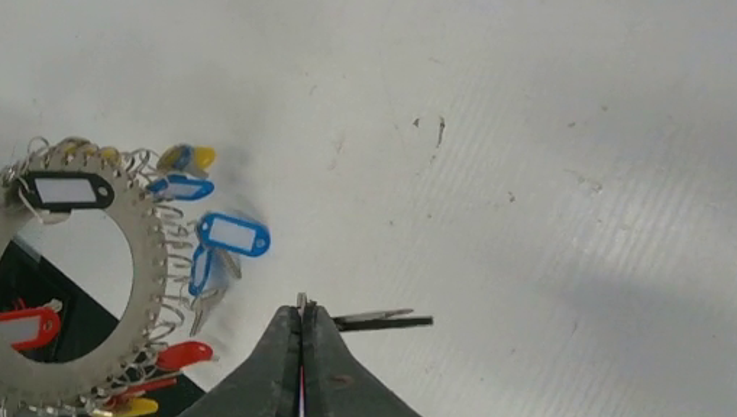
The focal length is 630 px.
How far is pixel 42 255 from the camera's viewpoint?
0.540m

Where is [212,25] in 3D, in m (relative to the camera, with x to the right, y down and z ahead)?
(-0.114, -0.133, 0.452)

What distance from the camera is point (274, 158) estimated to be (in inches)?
16.35

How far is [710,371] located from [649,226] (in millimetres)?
68

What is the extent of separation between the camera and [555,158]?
32.3 centimetres

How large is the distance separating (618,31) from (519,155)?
0.238ft

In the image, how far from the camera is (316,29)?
1.324 ft

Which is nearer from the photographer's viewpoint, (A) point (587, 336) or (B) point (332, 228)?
(A) point (587, 336)

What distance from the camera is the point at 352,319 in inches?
14.85

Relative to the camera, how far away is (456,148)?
0.350 meters

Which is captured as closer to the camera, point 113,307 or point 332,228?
point 332,228

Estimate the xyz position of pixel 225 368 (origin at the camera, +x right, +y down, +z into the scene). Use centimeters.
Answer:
(-10.1, 11.3, 42.7)

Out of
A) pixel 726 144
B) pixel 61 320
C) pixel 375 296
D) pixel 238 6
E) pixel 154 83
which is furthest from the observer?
pixel 61 320

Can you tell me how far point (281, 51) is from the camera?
0.418 meters

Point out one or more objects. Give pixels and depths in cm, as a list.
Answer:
- thin dark key (387, 323): 36.5 cm

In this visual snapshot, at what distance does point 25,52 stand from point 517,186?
1.596 feet

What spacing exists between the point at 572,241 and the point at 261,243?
194 millimetres

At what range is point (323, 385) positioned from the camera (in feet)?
0.300
